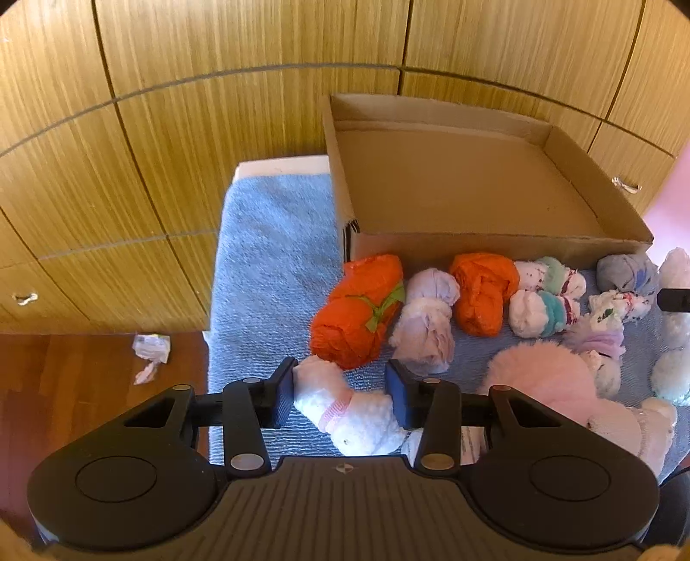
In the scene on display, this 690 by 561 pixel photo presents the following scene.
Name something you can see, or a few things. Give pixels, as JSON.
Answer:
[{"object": "blue towel", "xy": [267, 267]}]

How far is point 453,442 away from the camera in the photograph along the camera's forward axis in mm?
65

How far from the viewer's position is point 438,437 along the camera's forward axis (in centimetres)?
6.7

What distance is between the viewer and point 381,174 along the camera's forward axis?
29.8cm

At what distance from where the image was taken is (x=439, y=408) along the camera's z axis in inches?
3.18

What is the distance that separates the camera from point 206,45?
9.87 inches

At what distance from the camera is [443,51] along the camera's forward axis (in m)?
0.263

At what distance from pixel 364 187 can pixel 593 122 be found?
0.436 metres

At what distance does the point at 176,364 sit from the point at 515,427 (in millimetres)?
1066

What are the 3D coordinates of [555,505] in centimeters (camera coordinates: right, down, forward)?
(3.8, 3.9, 3.9)

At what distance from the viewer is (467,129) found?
0.351 meters

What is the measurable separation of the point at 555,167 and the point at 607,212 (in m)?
0.105

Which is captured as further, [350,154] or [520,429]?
[350,154]

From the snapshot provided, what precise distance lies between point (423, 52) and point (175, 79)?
11.36 inches

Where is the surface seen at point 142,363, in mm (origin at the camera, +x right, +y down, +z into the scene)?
(-711, 253, 924)

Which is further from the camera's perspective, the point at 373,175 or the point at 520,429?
the point at 373,175

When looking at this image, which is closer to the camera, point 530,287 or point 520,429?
point 520,429

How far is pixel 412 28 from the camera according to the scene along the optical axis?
24.2 centimetres
